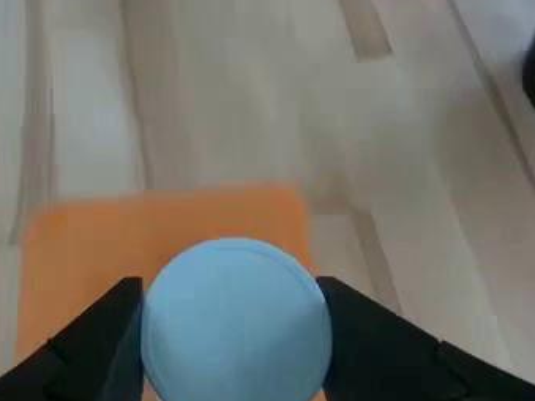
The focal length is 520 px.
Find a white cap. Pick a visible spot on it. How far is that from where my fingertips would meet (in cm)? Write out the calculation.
Where the fingertips would meet: pixel (241, 306), depth ≈ 10.9 cm
White cap: pixel (234, 314), depth ≈ 9.3 cm
Ahead = object depth - fingertip depth = 9.3 - 10.9 = -1.6 cm
Right of the fingertips ≈ -0.3 cm
Down from the fingertips ≈ -0.1 cm
Total distance = √(ahead² + right² + down²) = √((-1.6)² + (-0.3)² + (-0.1)²) = 1.6 cm
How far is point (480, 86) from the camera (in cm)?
30.7
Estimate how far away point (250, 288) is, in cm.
9.4
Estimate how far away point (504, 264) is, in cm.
26.9
